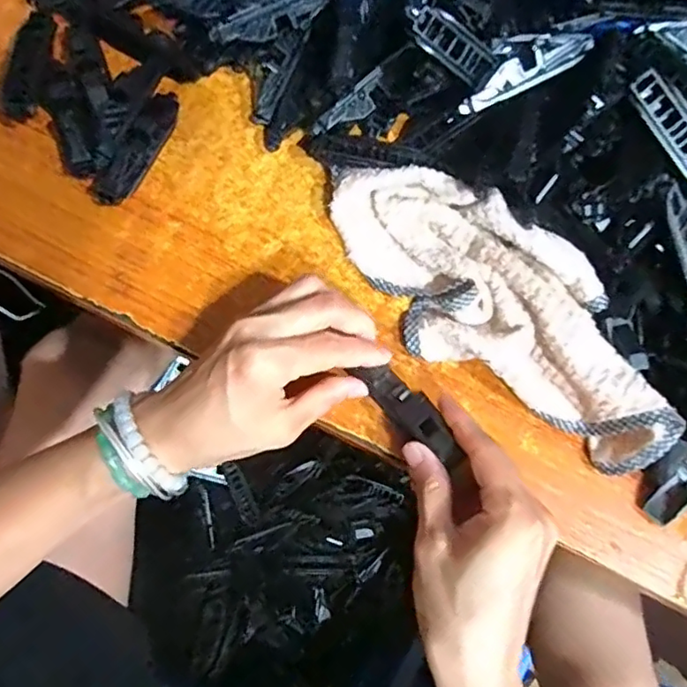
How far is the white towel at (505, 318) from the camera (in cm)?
33.1
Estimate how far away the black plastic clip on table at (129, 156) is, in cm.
35.1
